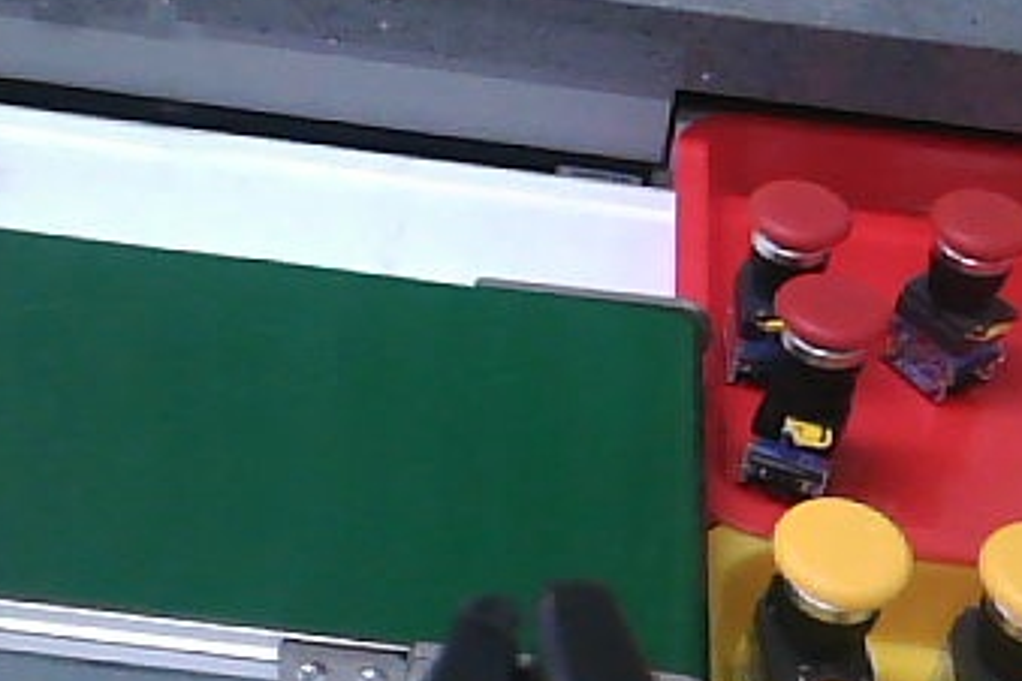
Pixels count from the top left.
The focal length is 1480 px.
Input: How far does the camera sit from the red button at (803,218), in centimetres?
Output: ~52.8 cm
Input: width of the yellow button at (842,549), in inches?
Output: ~1.4 in
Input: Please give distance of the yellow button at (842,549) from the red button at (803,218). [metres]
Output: ~0.156 m
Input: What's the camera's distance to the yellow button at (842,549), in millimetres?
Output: ~407 mm
